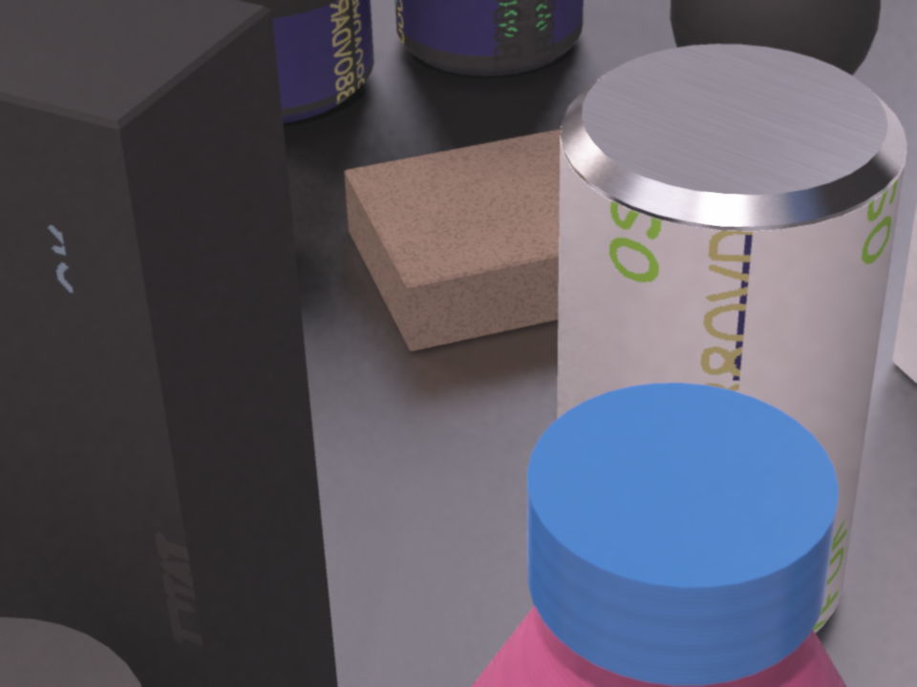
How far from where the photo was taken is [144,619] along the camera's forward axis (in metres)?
0.297

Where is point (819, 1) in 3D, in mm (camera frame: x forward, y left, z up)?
(538, -110, 104)

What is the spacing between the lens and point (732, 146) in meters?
0.329

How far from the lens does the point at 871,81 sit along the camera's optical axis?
59.8cm

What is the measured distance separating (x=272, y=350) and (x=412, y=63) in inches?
13.46

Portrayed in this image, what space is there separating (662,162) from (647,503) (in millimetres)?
165

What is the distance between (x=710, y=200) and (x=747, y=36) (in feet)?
0.788

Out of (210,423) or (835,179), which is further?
(835,179)

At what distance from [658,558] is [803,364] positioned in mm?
180

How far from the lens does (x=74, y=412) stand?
0.274 metres

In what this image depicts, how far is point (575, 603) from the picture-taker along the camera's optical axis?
0.167 metres

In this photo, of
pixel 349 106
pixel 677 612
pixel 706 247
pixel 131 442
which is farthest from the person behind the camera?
pixel 349 106

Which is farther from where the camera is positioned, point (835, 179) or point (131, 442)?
point (835, 179)

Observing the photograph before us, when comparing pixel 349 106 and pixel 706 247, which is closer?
pixel 706 247

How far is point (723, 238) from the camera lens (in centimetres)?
31.7

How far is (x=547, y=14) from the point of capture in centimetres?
59.6

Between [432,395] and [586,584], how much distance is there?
30.4 cm

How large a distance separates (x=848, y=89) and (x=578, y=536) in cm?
20.3

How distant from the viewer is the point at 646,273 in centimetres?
32.8

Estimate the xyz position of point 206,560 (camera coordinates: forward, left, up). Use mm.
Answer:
(287, 41, -35)

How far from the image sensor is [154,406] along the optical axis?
264 mm

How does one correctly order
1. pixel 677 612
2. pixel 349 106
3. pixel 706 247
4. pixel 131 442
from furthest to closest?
1. pixel 349 106
2. pixel 706 247
3. pixel 131 442
4. pixel 677 612

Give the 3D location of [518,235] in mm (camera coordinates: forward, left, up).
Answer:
(487, -16, 30)
